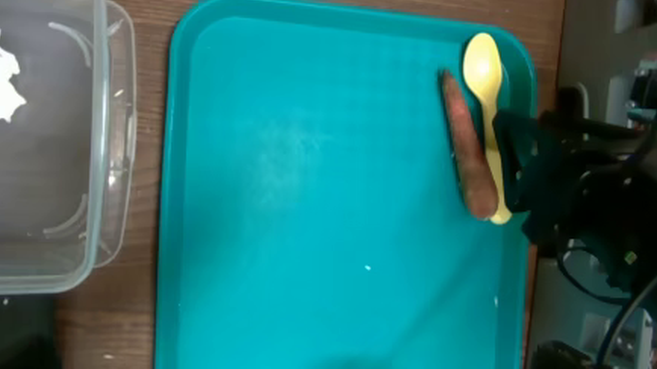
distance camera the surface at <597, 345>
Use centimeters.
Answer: roughly 39.3cm
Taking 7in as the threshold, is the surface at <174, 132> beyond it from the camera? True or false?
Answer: true
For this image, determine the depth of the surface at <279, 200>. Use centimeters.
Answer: roughly 38.0cm
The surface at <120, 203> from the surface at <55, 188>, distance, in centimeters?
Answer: roughly 4.6cm
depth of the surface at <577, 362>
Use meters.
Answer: roughly 0.084m
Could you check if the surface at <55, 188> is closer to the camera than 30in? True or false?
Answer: true
